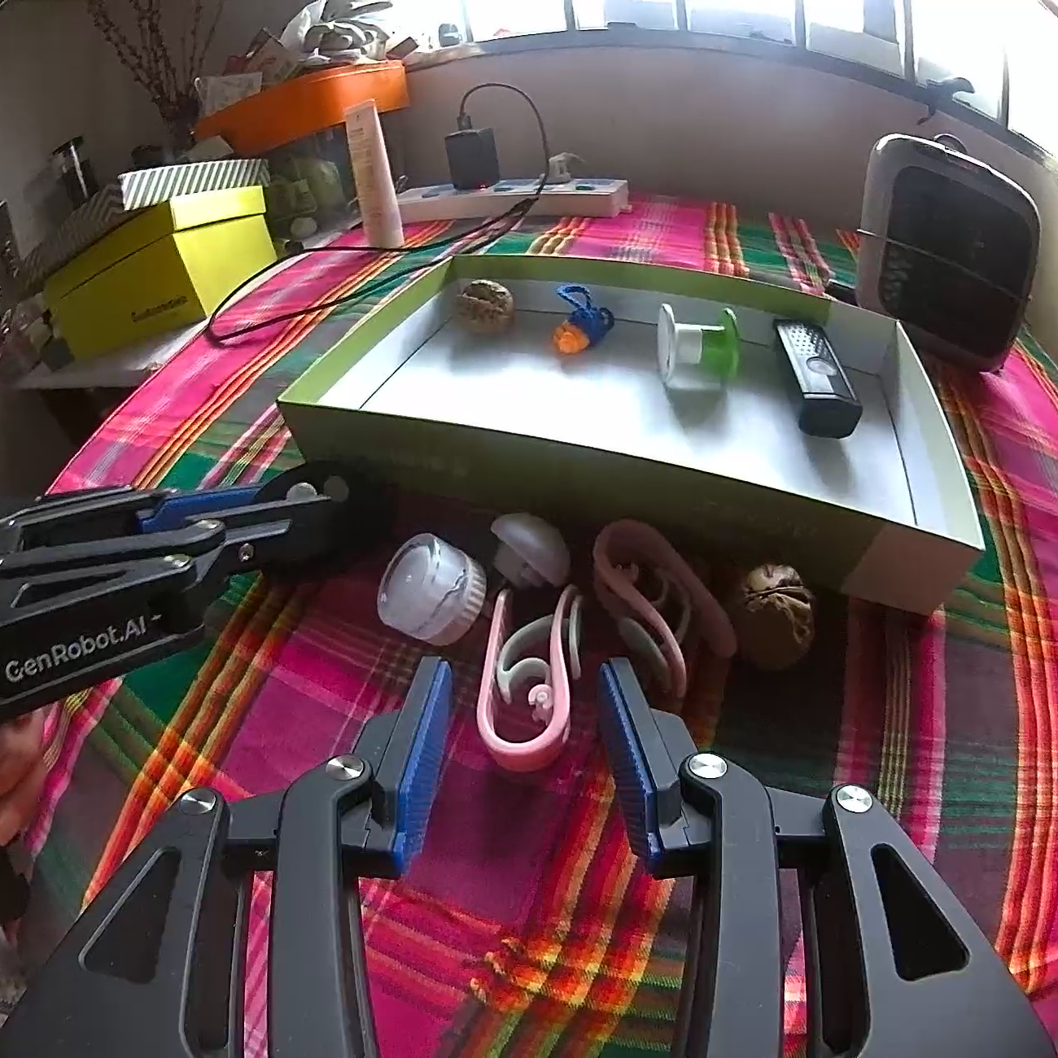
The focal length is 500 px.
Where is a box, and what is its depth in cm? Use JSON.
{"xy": [412, 387], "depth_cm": 22.0}
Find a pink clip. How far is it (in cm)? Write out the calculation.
Position in the image: (548, 696)
Edge pixels: (483, 668), (568, 682)
Size in pixels = √((568 − 483)² + (682 − 668)²) = 86 px
Real size ≈ 2.1 cm
Distance = focal length × real size ÷ size in pixels = 500 × 2.1 ÷ 86 = 12.2 cm
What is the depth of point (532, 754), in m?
0.103
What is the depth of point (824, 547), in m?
0.120
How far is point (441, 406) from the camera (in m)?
0.208
